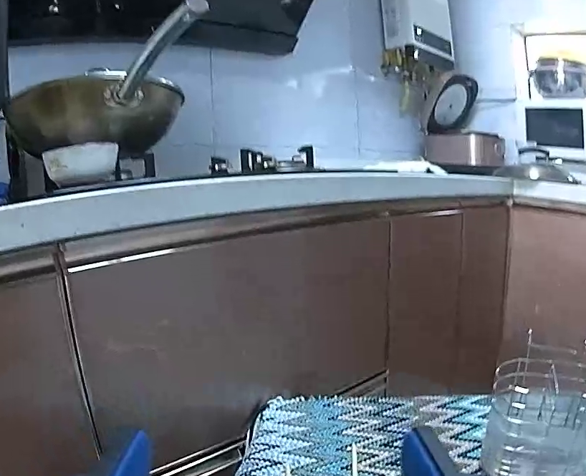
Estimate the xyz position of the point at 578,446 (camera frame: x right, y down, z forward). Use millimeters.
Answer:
(323, 214, 372)

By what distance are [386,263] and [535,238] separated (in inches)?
24.18

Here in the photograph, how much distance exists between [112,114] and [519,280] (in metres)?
1.13

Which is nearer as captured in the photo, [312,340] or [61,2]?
[312,340]

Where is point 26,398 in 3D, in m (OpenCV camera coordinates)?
(-0.299, 0.167, 0.400)

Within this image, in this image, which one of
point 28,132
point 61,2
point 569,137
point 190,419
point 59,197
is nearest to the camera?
point 59,197

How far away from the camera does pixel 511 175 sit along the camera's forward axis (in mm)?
1198

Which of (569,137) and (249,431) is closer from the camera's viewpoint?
(249,431)

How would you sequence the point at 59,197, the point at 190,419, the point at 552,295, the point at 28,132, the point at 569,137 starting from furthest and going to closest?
the point at 569,137, the point at 552,295, the point at 28,132, the point at 190,419, the point at 59,197

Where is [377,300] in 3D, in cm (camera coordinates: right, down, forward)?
(15.5, 11.2, 79.2)

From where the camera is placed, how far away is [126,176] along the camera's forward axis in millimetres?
755

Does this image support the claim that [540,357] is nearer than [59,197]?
No

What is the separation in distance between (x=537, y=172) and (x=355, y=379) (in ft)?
2.85

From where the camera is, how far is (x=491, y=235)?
109.6 centimetres

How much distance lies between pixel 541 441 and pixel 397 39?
1507 millimetres

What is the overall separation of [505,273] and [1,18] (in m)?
1.30

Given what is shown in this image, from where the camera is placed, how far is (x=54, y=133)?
0.60 meters

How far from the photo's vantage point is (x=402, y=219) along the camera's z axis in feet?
2.67

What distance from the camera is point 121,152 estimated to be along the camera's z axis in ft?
2.31

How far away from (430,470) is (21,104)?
709 mm

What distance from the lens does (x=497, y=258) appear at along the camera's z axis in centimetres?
114.3

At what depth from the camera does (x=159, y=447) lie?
0.52m

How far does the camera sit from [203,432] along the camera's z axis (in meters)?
0.57
